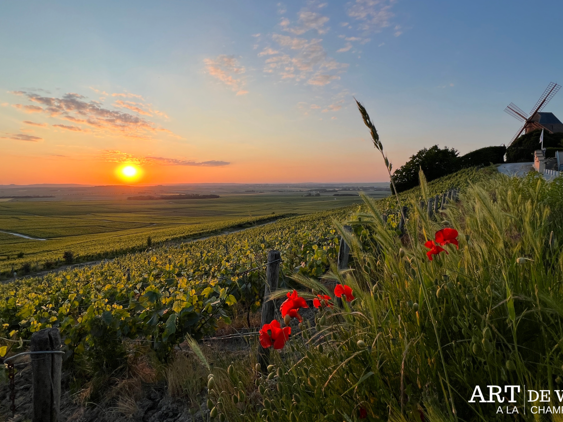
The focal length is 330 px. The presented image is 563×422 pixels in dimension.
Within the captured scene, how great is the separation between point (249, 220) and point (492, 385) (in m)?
56.9

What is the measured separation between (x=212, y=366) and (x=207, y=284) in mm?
2590

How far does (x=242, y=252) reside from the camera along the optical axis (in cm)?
1109

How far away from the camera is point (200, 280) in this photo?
21.8 ft

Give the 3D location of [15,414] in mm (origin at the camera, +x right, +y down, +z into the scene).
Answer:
(-3177, 2432, 4047)

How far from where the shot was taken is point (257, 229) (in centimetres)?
3706

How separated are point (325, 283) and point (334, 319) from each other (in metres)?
3.76

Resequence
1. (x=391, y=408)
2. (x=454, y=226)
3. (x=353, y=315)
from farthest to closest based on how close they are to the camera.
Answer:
(x=454, y=226)
(x=353, y=315)
(x=391, y=408)

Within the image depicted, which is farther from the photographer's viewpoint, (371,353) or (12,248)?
(12,248)

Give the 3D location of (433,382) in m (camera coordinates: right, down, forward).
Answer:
(0.64, 0.72, 1.42)

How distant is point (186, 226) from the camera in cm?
6441

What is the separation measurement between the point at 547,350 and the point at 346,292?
103cm

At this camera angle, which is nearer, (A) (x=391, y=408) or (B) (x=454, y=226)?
(A) (x=391, y=408)

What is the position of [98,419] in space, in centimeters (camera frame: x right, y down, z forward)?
(-200, 227, 369)

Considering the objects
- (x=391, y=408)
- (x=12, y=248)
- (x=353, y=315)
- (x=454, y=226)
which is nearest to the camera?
(x=391, y=408)

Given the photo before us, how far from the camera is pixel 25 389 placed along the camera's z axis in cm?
457

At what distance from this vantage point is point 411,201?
204 centimetres

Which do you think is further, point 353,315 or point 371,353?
point 353,315

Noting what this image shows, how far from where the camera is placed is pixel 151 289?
5436 mm

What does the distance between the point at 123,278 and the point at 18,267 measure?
1334 inches

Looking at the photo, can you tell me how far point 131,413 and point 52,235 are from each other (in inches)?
2874

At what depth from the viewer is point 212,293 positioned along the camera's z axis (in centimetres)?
564

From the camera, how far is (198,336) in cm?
464
